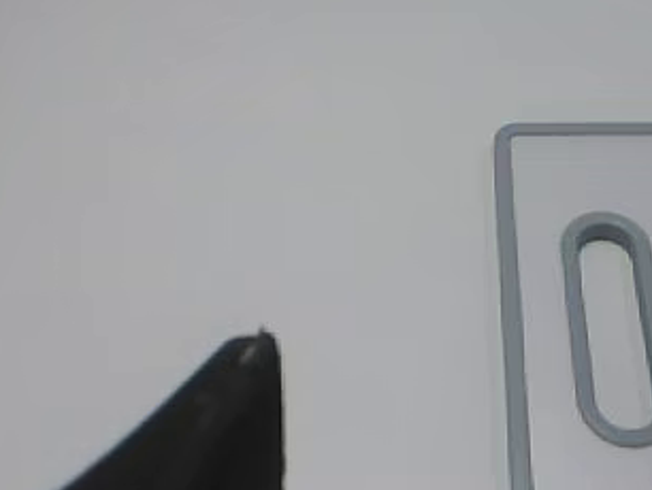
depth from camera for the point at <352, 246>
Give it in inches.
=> 18.9 in
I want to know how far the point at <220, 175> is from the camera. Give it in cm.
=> 51.4 cm
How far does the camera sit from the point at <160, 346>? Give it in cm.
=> 45.9 cm
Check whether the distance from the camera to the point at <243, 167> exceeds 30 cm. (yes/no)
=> yes
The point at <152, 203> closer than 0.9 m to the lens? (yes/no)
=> yes
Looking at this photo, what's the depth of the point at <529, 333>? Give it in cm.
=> 43.8 cm
